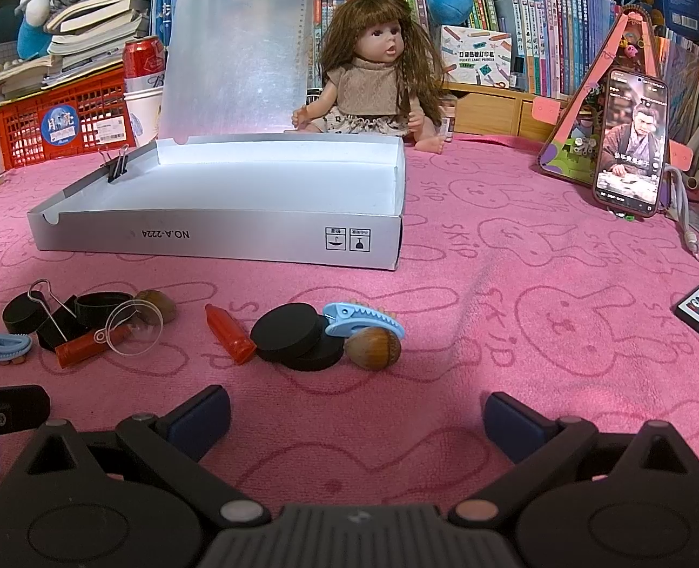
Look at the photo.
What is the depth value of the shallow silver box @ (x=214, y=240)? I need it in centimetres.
24.7
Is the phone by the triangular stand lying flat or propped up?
It is propped up.
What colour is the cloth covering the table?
Pink
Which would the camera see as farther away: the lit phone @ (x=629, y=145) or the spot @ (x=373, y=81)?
spot @ (x=373, y=81)
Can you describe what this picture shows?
A gripper's two jaws reach over a table with a patterned cloth, where small items such as black discs, a hair clip and acorn-like nuts lie in front of a shallow box, with a long-haired doll, a phone and books behind.
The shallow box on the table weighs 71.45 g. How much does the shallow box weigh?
The shallow box weighs 71.45 g.
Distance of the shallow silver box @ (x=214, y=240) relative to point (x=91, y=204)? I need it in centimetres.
19.5
